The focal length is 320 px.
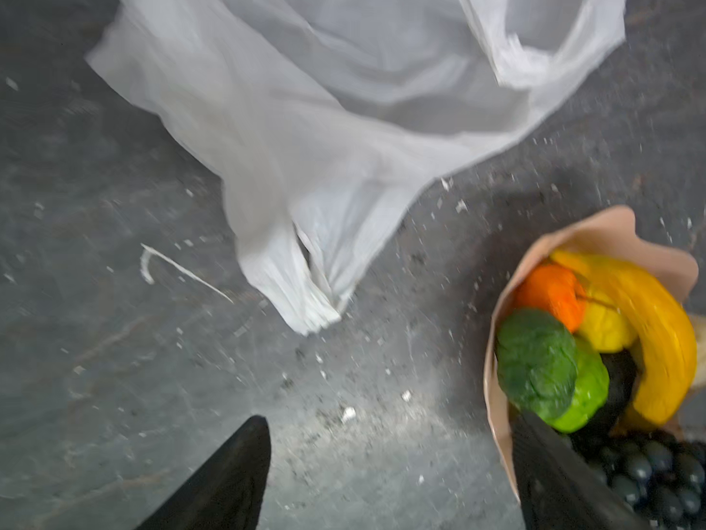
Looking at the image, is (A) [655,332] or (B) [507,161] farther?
(B) [507,161]

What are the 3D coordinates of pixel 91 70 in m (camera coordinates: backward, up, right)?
(-0.247, 0.128, -0.180)

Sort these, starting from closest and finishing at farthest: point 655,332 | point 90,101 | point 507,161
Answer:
point 655,332 → point 90,101 → point 507,161

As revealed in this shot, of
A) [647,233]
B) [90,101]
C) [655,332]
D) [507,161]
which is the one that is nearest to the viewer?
[655,332]

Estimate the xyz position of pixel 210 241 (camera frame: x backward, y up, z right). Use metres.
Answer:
(-0.261, 0.017, -0.105)

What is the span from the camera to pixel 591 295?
25.2cm

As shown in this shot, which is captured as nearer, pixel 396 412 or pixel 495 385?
pixel 495 385

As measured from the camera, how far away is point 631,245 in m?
0.277

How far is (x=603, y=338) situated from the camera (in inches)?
10.10

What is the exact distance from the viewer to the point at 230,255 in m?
0.263

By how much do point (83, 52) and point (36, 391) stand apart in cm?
21.8

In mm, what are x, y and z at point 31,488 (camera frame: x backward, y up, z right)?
(-246, -137, -208)

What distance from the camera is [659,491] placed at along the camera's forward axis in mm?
221

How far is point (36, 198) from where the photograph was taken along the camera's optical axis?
24.3 centimetres

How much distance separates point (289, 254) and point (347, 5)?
21.5cm

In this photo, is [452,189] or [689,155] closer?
[452,189]

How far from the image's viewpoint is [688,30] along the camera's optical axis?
34.9cm

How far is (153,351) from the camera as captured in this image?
25.6cm

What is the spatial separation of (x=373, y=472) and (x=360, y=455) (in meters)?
0.019

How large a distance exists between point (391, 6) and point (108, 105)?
0.237m

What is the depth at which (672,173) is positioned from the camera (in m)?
0.346

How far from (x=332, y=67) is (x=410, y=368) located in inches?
9.93

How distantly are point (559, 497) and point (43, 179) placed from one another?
32.3 centimetres
